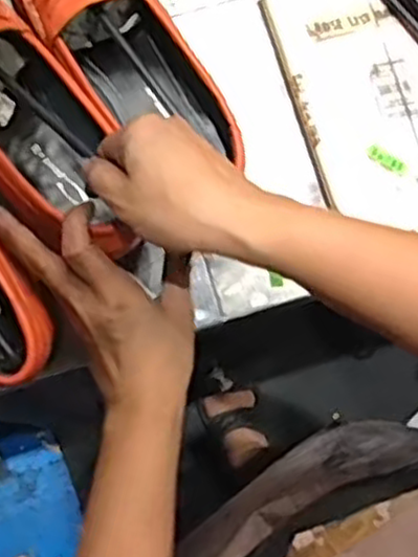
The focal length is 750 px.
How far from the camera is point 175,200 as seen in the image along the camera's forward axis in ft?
1.191

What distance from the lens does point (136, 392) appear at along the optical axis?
0.423 metres

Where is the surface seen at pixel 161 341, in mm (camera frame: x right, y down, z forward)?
(-28, 35, 430)

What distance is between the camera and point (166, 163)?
36.8 cm

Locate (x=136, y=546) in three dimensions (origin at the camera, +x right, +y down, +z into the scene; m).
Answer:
(-0.037, 0.131, 0.381)

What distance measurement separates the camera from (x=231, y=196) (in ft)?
1.197

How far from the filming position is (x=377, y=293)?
34.9 centimetres

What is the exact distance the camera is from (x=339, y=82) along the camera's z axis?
0.534m

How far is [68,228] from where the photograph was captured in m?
0.411

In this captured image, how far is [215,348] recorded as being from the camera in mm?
1226

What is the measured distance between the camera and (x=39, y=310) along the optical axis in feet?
1.467

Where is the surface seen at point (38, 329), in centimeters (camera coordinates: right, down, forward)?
(-10.1, 3.0, 43.7)
